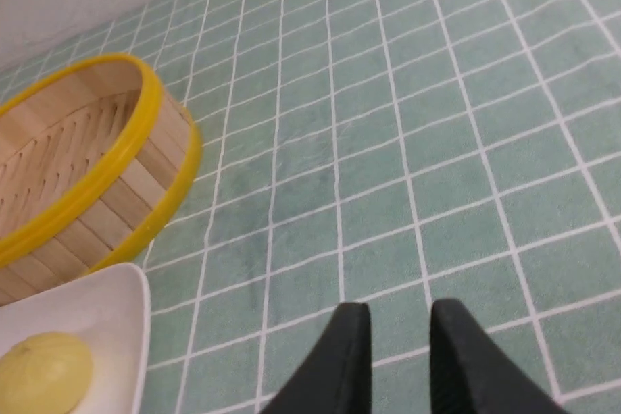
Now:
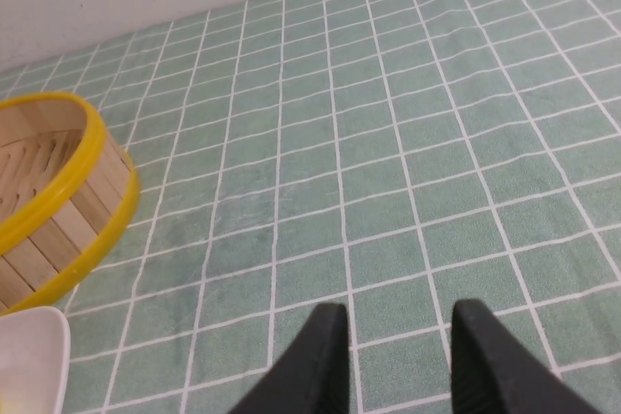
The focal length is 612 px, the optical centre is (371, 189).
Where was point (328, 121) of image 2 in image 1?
[380, 52]
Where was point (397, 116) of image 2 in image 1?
[451, 36]
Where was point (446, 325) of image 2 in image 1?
[518, 248]
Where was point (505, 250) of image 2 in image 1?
[577, 165]
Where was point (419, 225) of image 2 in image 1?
[482, 148]
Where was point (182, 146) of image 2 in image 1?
[237, 96]
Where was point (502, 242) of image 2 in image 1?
[573, 157]
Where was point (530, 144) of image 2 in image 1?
[598, 47]
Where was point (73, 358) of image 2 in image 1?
[154, 311]
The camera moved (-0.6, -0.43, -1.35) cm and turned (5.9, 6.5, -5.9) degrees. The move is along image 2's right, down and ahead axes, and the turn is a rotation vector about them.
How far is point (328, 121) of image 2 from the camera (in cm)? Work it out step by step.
Same point in image 1: (380, 52)
Lens distortion: small
Without the rotation = (380, 52) rotated by (-5.9, -6.5, 5.9) degrees = (322, 115)
Parallax in x = 322 - 328 = -6 px, too small to triangulate
Depth ~ 50.9 cm
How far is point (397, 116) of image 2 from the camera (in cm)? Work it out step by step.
Same point in image 1: (451, 36)
Lens distortion: small
Without the rotation = (451, 36) rotated by (-5.9, -6.5, 5.9) degrees = (392, 108)
Parallax in y = 108 - 116 = -8 px, too small to triangulate
Depth ~ 48.9 cm
